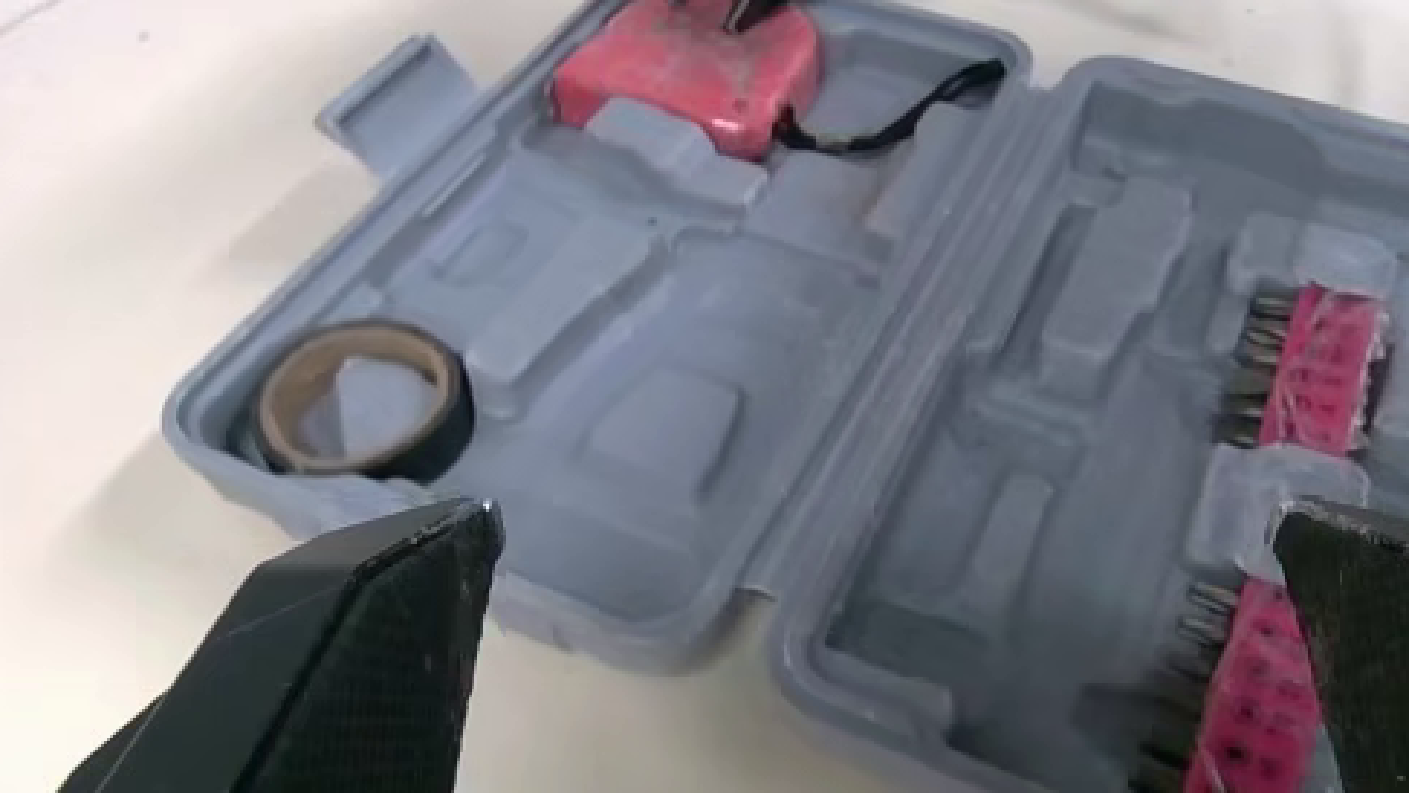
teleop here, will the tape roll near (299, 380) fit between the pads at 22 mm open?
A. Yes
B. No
B
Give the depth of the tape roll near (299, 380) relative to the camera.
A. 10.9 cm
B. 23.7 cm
B
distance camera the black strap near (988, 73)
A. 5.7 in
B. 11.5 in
B
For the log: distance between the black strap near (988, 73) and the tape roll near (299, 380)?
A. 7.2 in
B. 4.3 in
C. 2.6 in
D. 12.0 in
A
